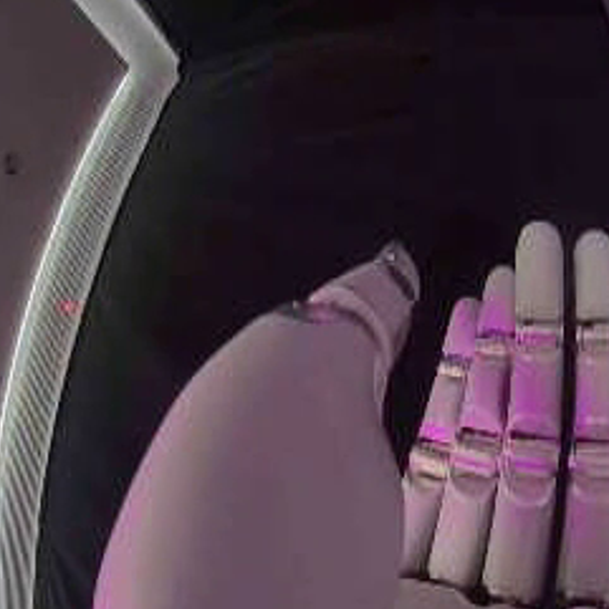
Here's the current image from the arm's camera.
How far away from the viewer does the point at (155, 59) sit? 1.290 m
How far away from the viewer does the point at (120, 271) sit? 0.969 m
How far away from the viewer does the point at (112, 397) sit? 0.777 m
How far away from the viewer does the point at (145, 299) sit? 0.839 m
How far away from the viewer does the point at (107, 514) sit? 0.667 m
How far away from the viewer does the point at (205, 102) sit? 1.121 m
